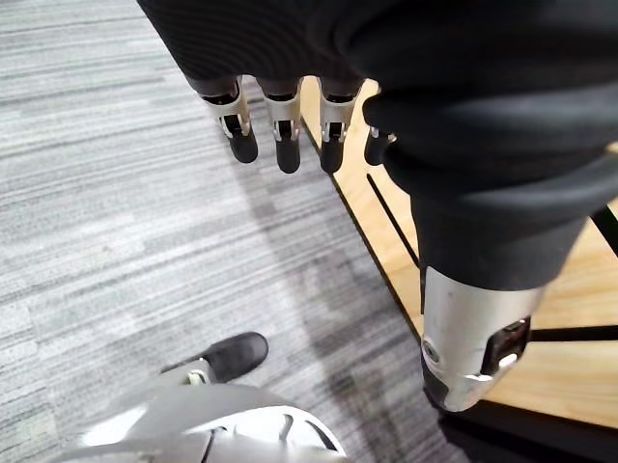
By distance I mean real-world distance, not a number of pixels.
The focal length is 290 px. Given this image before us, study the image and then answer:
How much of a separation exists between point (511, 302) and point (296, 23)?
83 millimetres

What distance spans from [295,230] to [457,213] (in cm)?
61.8

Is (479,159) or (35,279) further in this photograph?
(35,279)

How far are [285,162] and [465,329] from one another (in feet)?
0.463

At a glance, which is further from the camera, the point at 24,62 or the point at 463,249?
the point at 24,62

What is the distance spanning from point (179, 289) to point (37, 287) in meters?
0.237

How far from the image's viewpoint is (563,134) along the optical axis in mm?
47

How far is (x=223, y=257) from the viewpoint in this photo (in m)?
0.615

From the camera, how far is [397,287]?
0.584 meters

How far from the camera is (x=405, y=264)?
53.3 centimetres

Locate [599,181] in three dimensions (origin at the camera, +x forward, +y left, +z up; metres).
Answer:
(0.053, -0.052, 0.011)

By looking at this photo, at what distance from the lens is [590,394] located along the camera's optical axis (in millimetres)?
320

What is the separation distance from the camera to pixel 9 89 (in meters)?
0.631

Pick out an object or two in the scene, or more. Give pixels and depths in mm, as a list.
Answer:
- carpet (116, 193): 610 mm
- stand (569, 290): 305 mm

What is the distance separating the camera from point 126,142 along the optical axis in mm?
654

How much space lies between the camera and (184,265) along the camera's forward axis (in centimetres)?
59.1

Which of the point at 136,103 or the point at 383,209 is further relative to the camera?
the point at 136,103

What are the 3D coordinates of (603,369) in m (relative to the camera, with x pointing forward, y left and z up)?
(0.299, -0.297, -0.135)
